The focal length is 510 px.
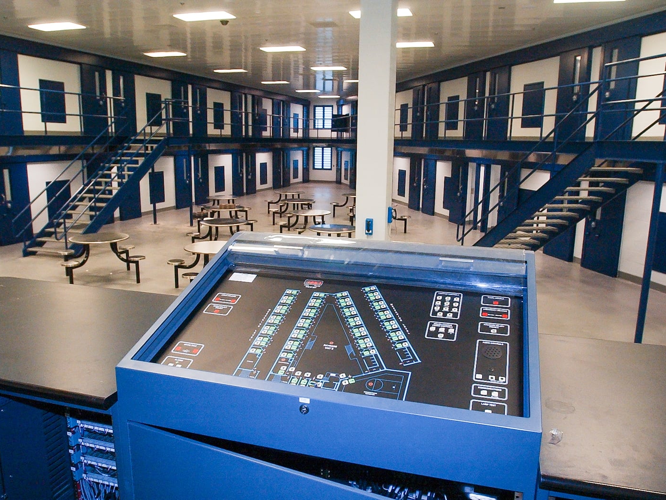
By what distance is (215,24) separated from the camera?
10653 mm

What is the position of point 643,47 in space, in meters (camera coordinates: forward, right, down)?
(9.33, 5.75, -3.74)

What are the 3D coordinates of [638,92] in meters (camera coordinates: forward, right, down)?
(9.61, 5.82, -3.01)

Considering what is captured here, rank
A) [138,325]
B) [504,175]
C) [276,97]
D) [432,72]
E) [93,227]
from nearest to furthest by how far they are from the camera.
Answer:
[138,325], [93,227], [504,175], [432,72], [276,97]

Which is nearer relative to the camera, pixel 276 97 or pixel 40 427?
pixel 40 427

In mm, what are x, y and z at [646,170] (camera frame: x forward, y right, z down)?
(7191, 4475, -1132)

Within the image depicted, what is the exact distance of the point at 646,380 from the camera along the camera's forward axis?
2.04 meters

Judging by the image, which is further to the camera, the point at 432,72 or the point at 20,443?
the point at 432,72

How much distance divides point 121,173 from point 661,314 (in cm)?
1162

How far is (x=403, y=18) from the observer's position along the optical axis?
31.6 feet

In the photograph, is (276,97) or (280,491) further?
(276,97)

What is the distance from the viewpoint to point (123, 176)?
12881 millimetres

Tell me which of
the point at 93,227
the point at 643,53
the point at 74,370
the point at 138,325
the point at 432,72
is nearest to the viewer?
the point at 74,370

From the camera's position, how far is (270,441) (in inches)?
68.1

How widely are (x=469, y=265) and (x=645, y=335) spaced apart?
604cm

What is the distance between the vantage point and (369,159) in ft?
20.1

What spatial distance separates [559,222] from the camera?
8.53 metres

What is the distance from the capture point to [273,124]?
26844 millimetres

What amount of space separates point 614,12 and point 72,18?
10.3m

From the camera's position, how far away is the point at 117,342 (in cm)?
240

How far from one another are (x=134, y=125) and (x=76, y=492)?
51.0 feet

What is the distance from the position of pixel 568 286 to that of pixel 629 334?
8.50 feet

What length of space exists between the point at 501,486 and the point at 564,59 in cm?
1179
